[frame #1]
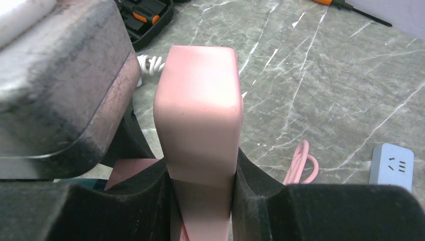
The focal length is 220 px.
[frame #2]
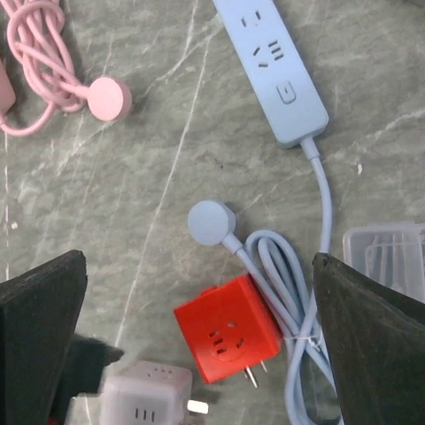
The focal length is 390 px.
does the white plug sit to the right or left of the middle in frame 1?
Right
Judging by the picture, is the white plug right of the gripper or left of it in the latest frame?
Left
